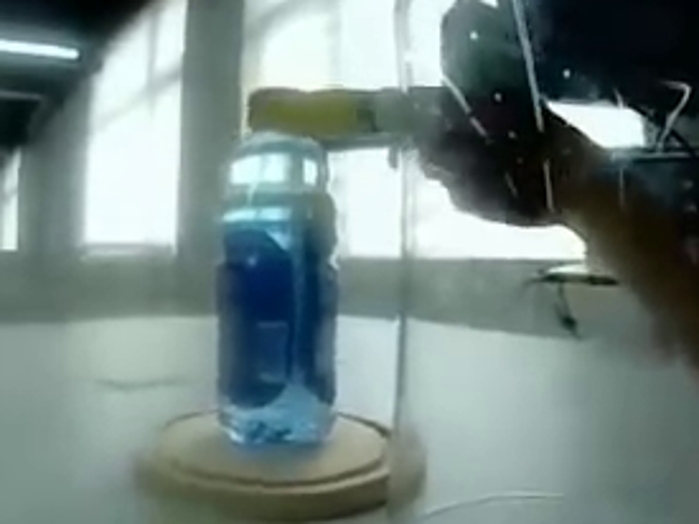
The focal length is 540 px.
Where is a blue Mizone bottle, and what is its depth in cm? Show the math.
Position in the image: (275, 278)
Endpoints: (278, 136), (278, 443)
Span in the image = 443 - 136 = 307 px
Actual span ≈ 17.7 cm
Distance = focal length × actual span / span in the image = 540 × 17.7 / 307 = 31.1 cm
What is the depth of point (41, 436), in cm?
40.1
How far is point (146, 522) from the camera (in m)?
0.261
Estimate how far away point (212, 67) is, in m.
2.744
